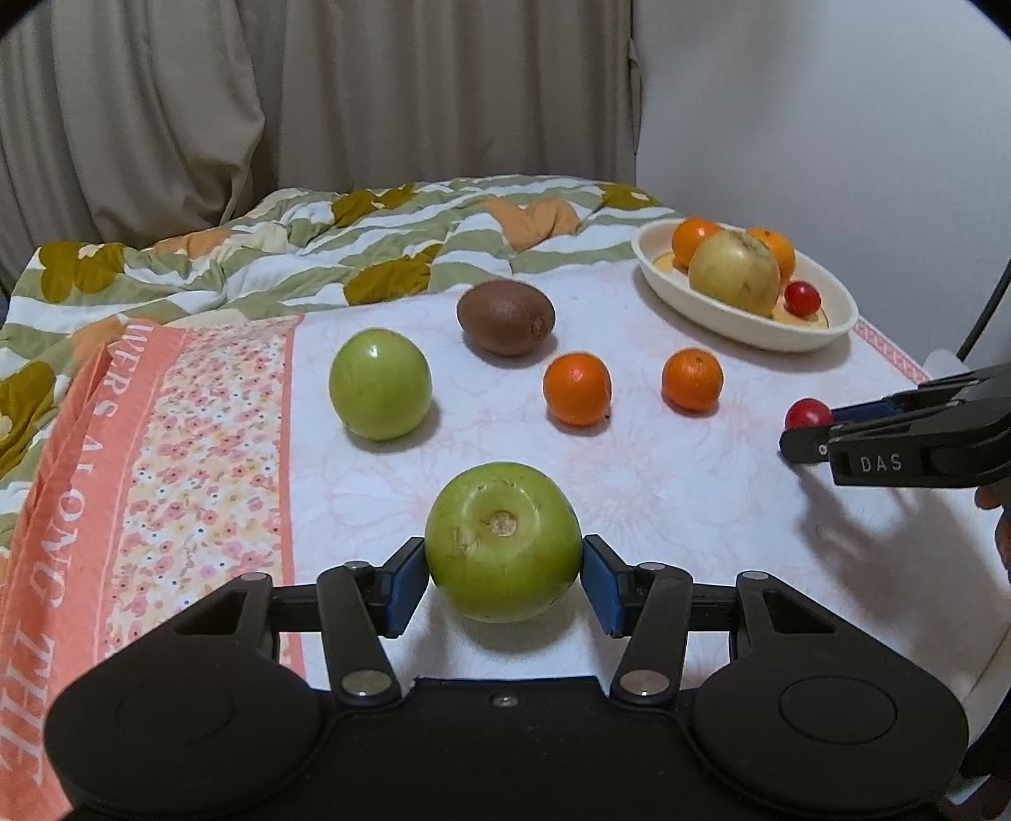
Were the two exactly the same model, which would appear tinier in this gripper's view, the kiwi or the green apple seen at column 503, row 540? the kiwi
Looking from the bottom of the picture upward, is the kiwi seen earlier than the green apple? no
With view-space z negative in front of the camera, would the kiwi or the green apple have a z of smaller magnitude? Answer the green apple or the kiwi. the green apple
